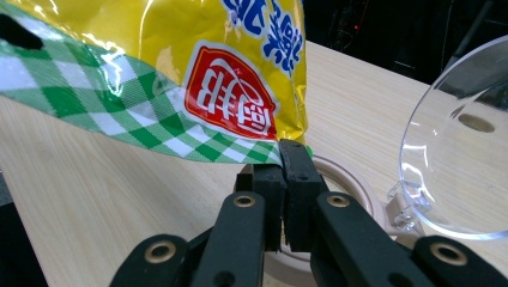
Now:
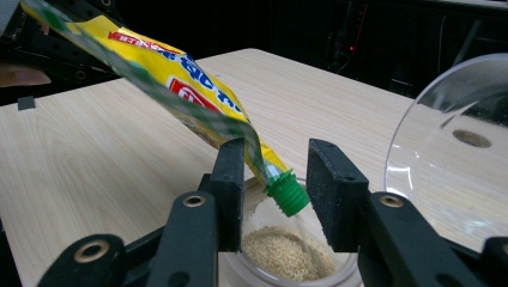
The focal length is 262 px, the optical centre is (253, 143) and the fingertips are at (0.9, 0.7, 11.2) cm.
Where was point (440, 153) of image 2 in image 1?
[451, 138]
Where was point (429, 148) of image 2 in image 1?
[442, 132]
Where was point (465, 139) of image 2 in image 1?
[469, 123]
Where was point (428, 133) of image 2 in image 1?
[441, 119]
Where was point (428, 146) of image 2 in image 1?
[441, 130]
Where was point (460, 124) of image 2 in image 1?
[471, 110]
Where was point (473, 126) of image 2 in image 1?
[482, 111]
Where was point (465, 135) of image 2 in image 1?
[471, 120]
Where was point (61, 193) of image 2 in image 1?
[67, 164]
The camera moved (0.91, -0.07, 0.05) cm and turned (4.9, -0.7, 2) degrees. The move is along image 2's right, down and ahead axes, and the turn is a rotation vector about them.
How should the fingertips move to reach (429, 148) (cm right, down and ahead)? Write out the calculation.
Same point in image 1: (442, 132)
Lens distortion: small
Corrected for the turn = (442, 132) rotated by (-4.9, 0.7, -2) degrees = (447, 148)
Shift in x = 447 - 429 = 18 px
Pixels from centre = 447 - 253 = 194 px
Depth = (focal length · move right - pixels from centre · move ahead) / shift = (262 · 0.91 - 194 · 0.05) / 18 = (238.42 - 9.7) / 18 = 228.72 / 18 = 12.7 cm
Right of the camera = (x - centre x) · depth / focal length = (429 - 253) · 12.7 / 262 = 8.5 cm
Down from the camera = (y - centre y) · depth / focal length = (148 - 143) · 12.7 / 262 = 0.2 cm
Offset = (right, down, depth) - fingertips = (8.5, 0.2, 12.7) - (0.9, 0.7, 11.2) = (7.6, -0.5, 1.5) cm
Would closing now pinch that exact spot? no
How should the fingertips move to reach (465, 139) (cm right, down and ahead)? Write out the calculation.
Same point in image 1: (469, 123)
Lens distortion: small
Corrected for the turn = (469, 123) rotated by (-4.9, 0.7, -2) degrees = (473, 138)
Shift in x = 473 - 465 = 8 px, too small to triangulate
Estimated depth ≈ 12.4 cm
Right of the camera ≈ 10.2 cm
Down from the camera ≈ -0.2 cm
Offset = (right, down, depth) - fingertips = (10.2, -0.2, 12.4) - (0.9, 0.7, 11.2) = (9.3, -0.9, 1.2) cm
Would closing now pinch that exact spot? no
